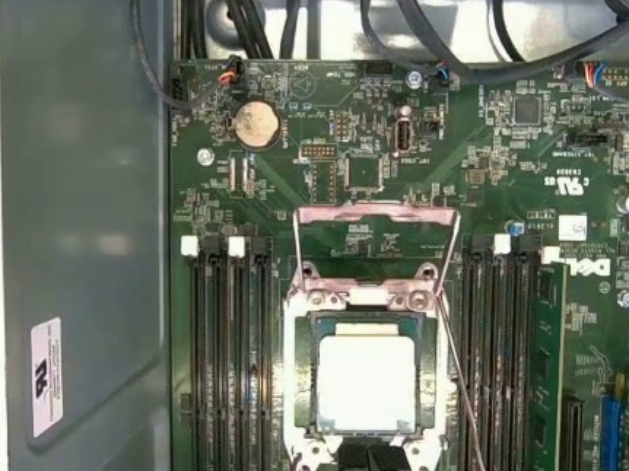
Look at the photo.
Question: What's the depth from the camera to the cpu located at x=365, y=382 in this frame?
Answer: 26.3 cm.

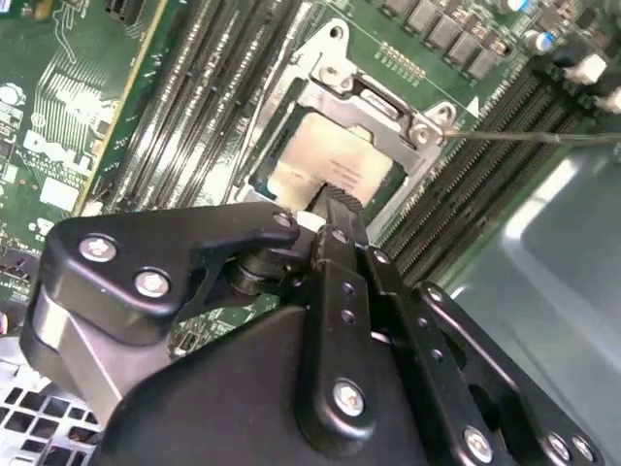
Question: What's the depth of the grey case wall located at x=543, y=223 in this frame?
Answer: 17.9 cm.

